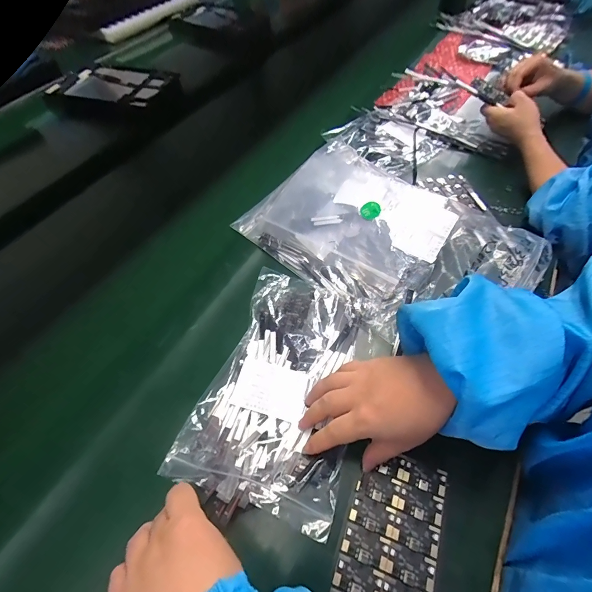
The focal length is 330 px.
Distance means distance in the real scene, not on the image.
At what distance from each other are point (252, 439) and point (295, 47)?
5.417ft

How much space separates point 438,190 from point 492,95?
7.01 inches

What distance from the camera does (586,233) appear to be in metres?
0.402

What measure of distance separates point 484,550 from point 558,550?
0.124 m

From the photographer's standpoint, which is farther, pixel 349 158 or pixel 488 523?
pixel 349 158

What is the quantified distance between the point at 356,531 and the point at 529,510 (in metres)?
0.136

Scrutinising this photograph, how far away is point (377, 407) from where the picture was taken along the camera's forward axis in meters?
0.258

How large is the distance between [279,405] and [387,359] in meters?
0.116

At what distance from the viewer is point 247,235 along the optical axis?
1.500 ft

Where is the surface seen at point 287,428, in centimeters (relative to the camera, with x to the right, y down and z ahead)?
(-0.8, 12.7, 31.5)

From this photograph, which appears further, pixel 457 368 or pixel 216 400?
pixel 216 400

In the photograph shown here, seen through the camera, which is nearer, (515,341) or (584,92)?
(515,341)

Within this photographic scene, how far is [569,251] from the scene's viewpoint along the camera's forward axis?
43.8 centimetres

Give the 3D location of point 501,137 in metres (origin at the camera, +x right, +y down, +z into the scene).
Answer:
(0.336, -0.259, 0.537)

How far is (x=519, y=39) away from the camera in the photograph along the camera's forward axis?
84.4cm

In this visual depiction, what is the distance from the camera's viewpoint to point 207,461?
0.294 meters

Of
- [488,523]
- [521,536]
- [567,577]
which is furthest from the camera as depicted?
[488,523]

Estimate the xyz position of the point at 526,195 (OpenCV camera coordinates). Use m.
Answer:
(0.355, -0.155, 0.504)

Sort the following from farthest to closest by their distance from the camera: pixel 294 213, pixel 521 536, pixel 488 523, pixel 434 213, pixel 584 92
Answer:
pixel 584 92
pixel 294 213
pixel 434 213
pixel 488 523
pixel 521 536

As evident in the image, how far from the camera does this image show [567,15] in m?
0.902

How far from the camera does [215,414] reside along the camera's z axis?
32.2 cm

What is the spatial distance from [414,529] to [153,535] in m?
0.205

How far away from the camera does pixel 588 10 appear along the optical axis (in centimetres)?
92.0
